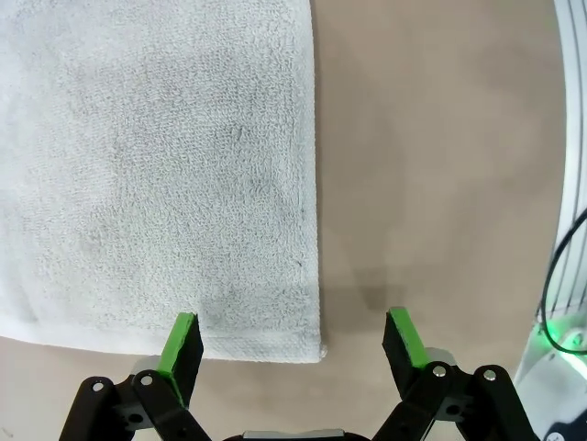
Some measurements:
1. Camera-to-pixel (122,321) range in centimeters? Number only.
15.9
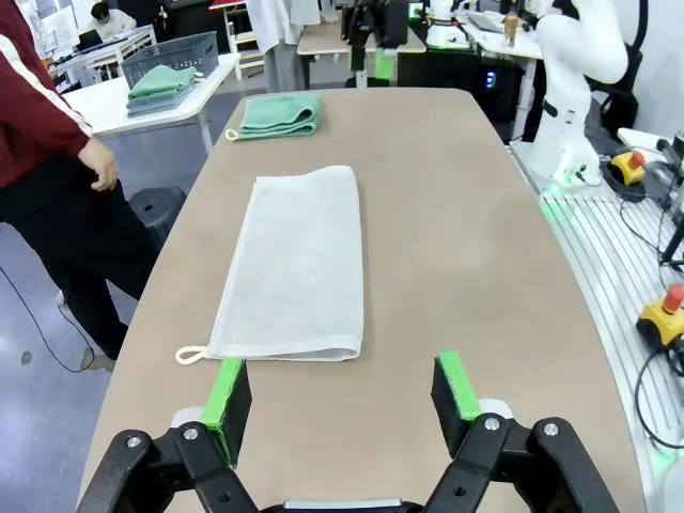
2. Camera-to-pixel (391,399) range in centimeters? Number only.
37.6
